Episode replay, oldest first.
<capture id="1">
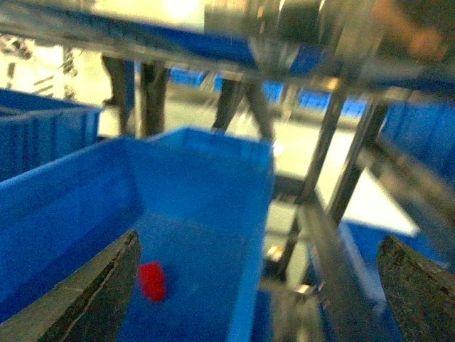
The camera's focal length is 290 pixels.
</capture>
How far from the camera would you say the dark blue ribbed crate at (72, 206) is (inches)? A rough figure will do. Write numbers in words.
Eighteen inches
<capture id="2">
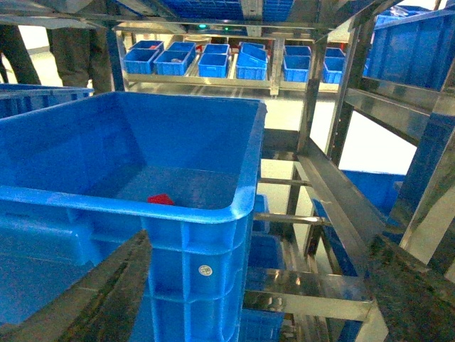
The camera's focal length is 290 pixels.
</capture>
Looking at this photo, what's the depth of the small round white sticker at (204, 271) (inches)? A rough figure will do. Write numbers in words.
Eight inches
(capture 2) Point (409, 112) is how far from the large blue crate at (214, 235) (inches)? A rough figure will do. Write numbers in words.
Twenty inches
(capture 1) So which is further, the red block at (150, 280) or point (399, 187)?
Point (399, 187)
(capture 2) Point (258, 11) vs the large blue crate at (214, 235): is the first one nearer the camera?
No
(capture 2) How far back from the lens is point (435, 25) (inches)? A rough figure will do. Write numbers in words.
Twenty-five inches
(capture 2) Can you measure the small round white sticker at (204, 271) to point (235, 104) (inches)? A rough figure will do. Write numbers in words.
Seventeen inches
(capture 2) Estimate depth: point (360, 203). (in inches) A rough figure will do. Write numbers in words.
Twenty-one inches
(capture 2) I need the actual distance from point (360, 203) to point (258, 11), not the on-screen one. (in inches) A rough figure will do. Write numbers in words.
Seventeen inches
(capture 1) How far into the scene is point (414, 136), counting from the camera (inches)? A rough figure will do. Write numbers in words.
Thirty inches
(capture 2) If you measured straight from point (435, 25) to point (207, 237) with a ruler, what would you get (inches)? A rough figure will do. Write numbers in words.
Thirty inches
